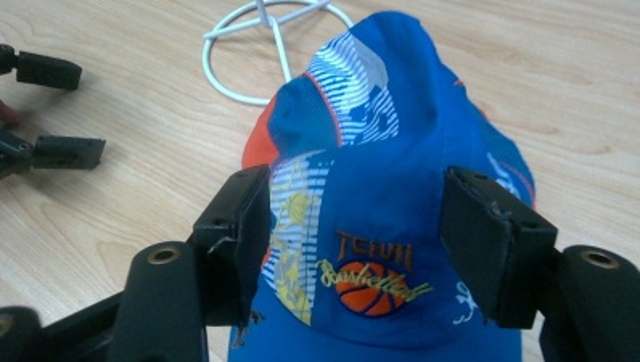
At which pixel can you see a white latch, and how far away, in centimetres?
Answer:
I'd need a view that shows the white latch, and this one doesn't.
